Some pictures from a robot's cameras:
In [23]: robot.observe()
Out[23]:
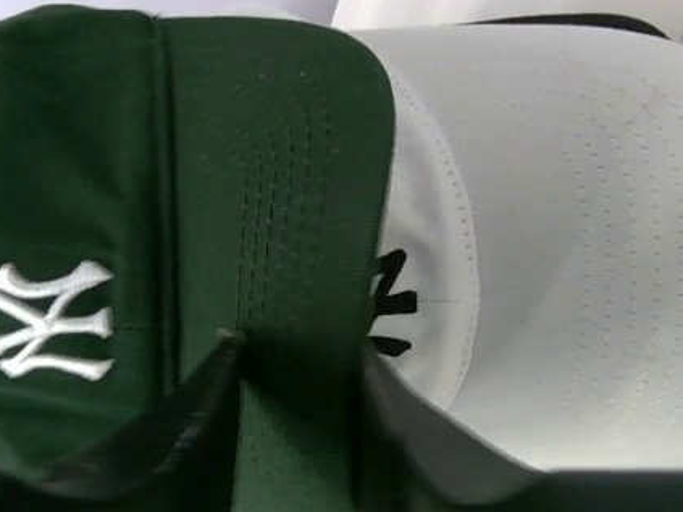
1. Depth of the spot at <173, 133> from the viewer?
5.4 inches.
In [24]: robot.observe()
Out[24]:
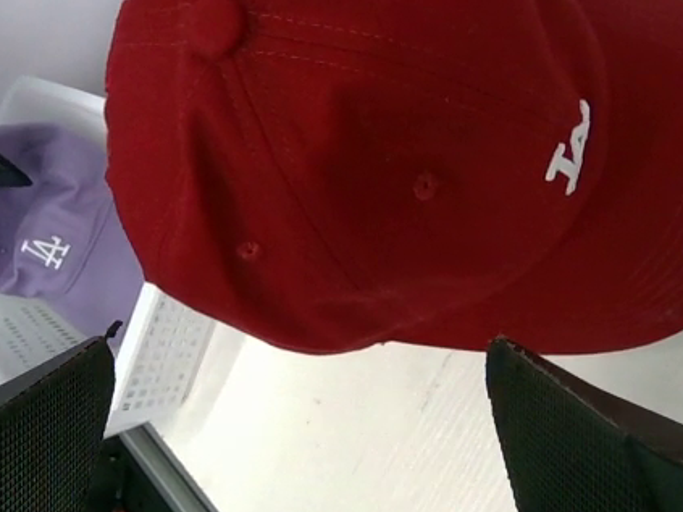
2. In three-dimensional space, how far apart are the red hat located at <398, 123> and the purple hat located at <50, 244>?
19.2 inches.
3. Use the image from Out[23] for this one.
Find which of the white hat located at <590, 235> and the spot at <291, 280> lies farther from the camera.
The white hat located at <590, 235>.
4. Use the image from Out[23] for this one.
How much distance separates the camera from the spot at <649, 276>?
7.4 inches.
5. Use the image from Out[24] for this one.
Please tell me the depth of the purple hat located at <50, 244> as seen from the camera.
22.2 inches.
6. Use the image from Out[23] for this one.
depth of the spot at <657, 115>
7.4 inches.
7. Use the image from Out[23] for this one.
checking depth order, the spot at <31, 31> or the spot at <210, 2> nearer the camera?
The spot at <31, 31>.
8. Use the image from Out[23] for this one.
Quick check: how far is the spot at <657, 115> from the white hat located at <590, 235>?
1.6 inches.
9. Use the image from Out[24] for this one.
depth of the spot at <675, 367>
13.0 inches.
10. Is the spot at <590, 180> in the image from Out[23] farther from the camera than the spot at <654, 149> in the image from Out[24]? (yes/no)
No.
